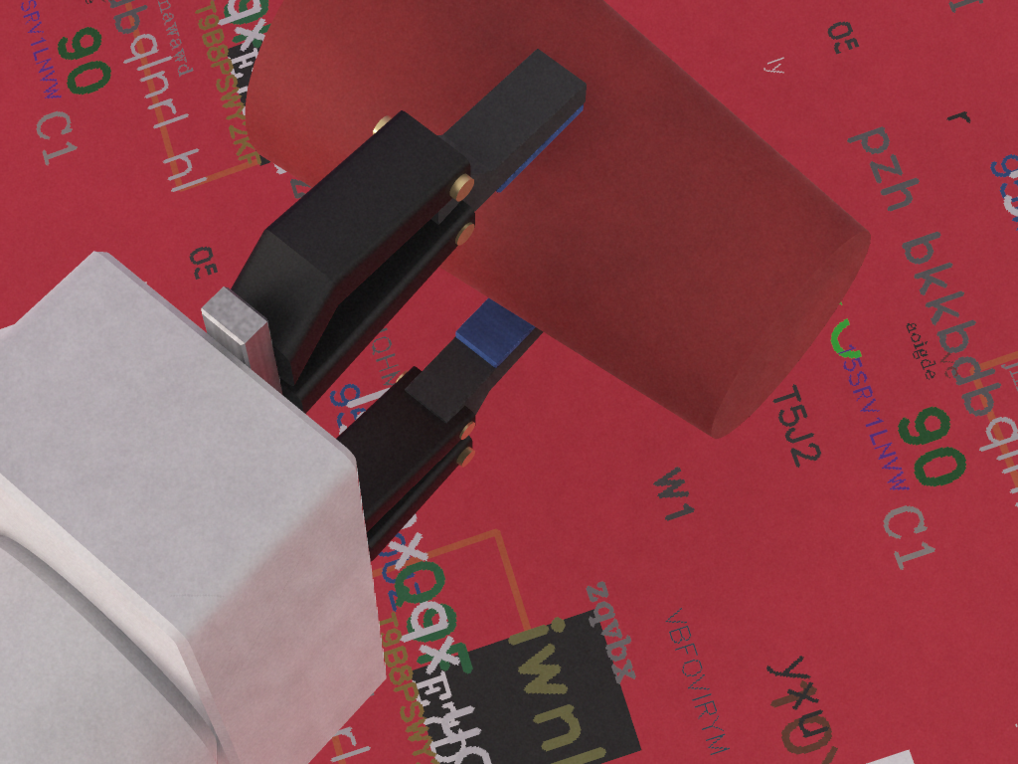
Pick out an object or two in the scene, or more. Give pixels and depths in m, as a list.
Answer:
- cup (605, 209): 0.367 m

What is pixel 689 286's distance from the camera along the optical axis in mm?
364

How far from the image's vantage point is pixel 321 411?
20.22 inches

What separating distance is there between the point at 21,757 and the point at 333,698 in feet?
0.263

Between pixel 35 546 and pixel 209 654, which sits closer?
pixel 209 654

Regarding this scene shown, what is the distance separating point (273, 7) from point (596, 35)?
7.37 inches

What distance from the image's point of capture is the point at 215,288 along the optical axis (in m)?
0.526

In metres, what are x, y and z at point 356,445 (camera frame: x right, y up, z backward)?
(-0.031, -0.013, -0.412)

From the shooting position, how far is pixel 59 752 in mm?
323

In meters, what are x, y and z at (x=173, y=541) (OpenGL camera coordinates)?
(-0.051, -0.024, -0.302)

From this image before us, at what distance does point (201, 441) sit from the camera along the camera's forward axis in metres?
0.309

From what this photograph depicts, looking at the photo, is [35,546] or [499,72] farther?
[499,72]

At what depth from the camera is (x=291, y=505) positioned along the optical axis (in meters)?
0.305

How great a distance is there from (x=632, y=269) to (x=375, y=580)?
0.161 m

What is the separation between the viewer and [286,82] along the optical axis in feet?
1.264

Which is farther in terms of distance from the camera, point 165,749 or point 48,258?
point 48,258

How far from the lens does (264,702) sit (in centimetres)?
35.1

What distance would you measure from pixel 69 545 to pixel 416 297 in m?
0.224
